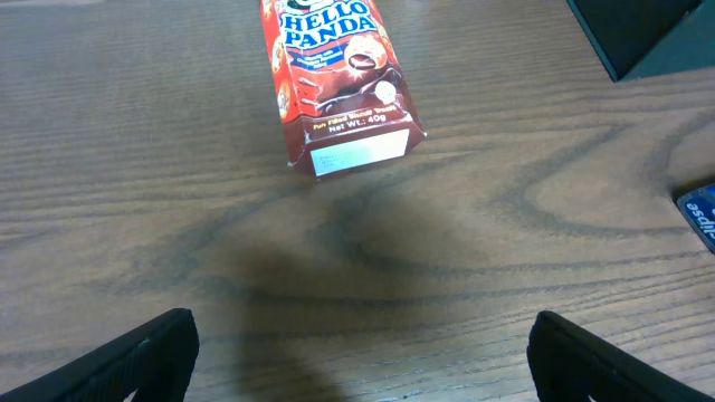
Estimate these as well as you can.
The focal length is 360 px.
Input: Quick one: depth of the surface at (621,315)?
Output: 19.8 cm.
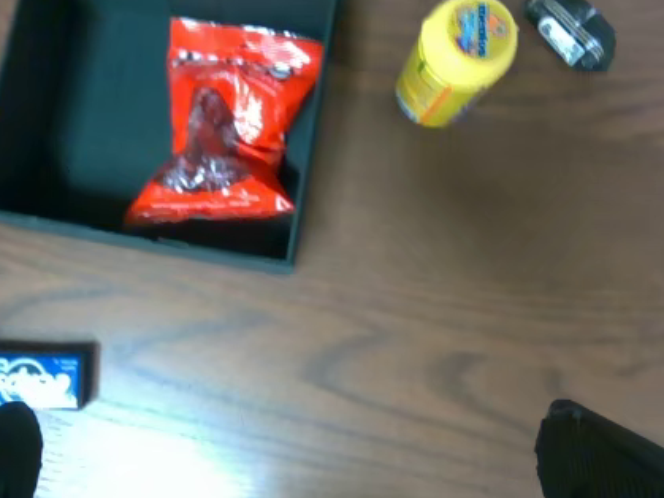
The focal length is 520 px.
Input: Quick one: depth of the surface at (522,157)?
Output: 40.4 cm.
